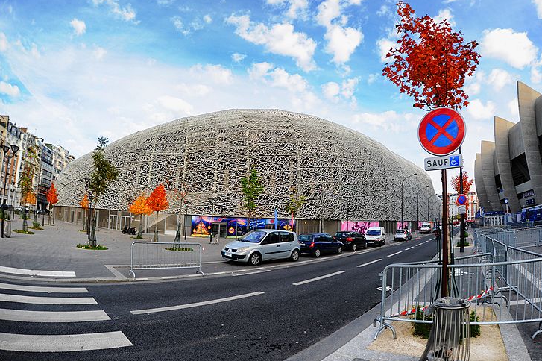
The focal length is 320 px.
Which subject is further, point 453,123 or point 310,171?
point 310,171

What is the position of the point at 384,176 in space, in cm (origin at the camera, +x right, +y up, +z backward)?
(2255, 81, -6322)

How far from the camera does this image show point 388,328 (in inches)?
223

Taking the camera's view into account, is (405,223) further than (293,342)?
Yes

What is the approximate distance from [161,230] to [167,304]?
39678mm

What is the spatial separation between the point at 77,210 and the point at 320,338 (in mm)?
62021

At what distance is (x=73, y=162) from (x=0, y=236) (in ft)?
184

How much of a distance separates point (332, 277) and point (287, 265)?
4.30m

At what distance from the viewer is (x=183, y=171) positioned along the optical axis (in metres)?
48.0

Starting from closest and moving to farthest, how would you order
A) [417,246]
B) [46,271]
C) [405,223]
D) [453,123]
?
1. [453,123]
2. [46,271]
3. [417,246]
4. [405,223]

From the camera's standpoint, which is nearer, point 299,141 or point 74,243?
point 74,243

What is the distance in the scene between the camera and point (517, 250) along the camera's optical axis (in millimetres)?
7237

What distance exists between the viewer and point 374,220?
191 ft

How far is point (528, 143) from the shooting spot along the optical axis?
1973 inches

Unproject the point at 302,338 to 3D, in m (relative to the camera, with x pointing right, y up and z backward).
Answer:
(0.54, -2.74, -5.52)

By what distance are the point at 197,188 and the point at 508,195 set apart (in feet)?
207

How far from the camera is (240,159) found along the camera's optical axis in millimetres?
49085

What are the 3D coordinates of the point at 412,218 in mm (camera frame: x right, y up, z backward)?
(33592, -9111, -75343)

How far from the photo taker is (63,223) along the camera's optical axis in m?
52.8

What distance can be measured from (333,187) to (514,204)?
42056mm

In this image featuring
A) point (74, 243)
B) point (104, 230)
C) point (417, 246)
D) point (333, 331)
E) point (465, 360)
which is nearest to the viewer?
point (465, 360)

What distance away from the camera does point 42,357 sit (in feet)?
13.9

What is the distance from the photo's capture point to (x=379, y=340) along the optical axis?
508cm
